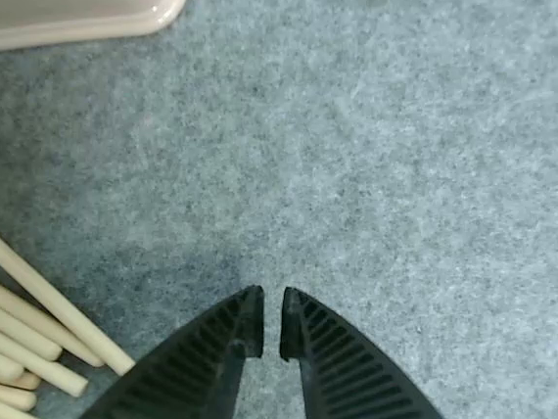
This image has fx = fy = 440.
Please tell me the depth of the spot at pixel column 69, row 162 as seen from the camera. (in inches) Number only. 5.8
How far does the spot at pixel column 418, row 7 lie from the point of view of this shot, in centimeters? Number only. 15.1
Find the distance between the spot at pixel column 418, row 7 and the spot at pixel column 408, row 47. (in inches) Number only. 0.6
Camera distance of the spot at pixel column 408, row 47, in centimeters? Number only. 15.0
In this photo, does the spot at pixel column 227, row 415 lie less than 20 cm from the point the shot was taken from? yes
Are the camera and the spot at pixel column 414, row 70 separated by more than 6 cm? yes
